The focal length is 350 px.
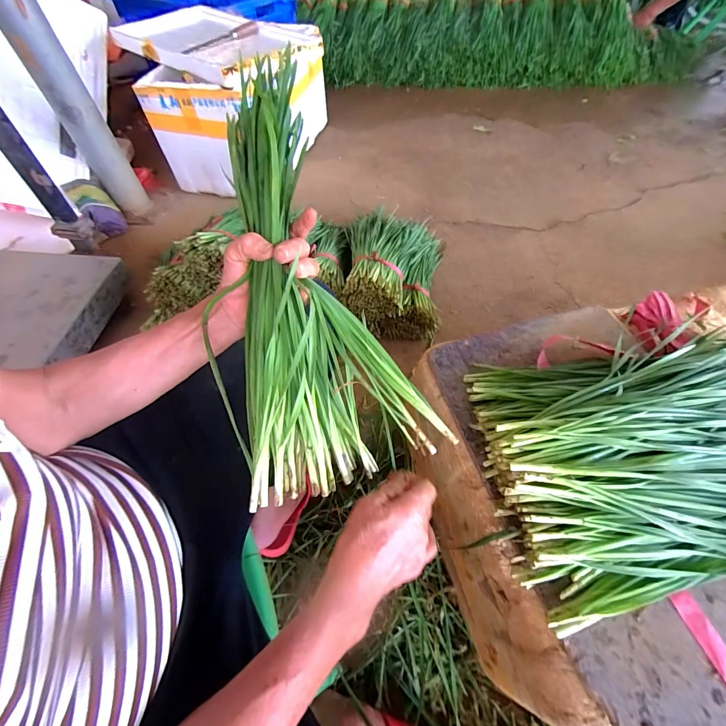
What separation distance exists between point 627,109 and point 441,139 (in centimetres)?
86.8

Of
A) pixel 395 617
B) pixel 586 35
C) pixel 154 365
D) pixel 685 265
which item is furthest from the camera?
pixel 586 35

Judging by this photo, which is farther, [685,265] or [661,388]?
[685,265]

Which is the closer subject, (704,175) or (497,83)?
(704,175)

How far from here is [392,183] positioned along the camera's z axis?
4.231 feet

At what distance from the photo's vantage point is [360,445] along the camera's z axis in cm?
34.8

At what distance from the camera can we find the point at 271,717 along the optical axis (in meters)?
0.23

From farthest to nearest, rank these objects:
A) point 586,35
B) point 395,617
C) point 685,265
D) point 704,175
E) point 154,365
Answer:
point 586,35, point 704,175, point 685,265, point 395,617, point 154,365

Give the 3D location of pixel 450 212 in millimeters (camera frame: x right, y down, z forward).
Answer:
(304, -521, 1198)

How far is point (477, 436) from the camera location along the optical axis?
1.376ft

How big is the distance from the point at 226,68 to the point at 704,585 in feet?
4.49

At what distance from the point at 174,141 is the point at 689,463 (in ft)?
4.89

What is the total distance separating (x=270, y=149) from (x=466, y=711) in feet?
2.58

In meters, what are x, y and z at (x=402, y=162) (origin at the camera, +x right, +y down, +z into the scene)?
(0.153, -0.783, 1.351)

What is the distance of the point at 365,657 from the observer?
1.712ft

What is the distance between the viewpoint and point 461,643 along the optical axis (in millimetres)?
541

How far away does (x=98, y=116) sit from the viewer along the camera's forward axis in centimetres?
99.1

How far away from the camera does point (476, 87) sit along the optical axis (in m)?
1.76

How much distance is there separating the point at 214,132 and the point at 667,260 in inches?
56.57

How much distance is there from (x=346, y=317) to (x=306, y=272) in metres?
0.06

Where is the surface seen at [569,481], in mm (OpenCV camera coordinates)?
(187, 108, 315)

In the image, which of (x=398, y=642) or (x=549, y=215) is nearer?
(x=398, y=642)

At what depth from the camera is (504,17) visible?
67.30 inches
